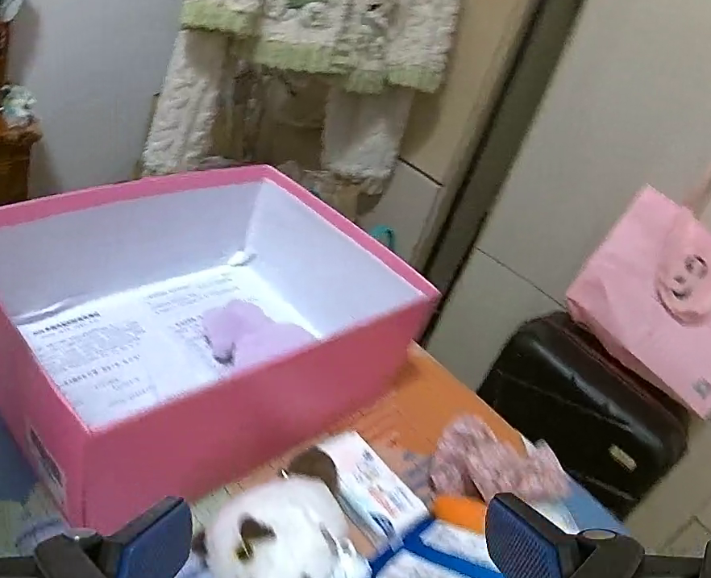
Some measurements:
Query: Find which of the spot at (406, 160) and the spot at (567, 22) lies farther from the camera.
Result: The spot at (406, 160) sits farther back.
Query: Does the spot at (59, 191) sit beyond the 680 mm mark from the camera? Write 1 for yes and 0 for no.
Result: 1
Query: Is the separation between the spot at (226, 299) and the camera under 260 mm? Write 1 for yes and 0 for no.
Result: 0
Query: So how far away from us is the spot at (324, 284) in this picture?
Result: Its depth is about 513 mm.
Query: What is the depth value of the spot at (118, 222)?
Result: I'd say 440 mm.
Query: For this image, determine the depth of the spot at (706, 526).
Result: Its depth is about 1003 mm.
